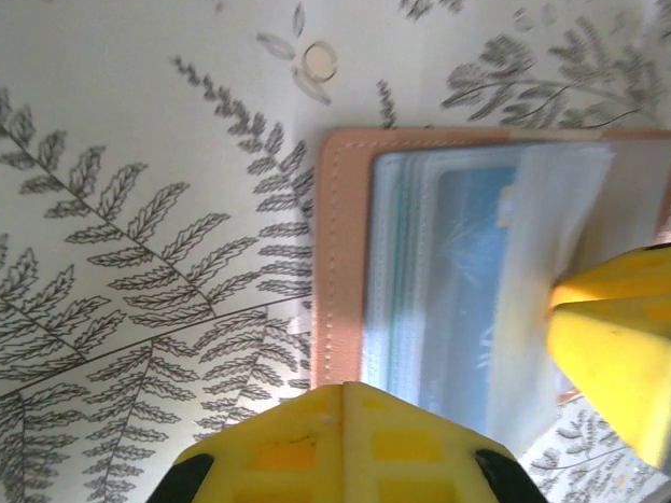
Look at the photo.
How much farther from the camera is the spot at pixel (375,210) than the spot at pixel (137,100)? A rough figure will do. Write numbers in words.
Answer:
one inch
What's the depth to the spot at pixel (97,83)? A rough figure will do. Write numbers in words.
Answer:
three inches
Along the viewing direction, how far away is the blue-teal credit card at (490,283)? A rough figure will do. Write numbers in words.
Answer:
five inches
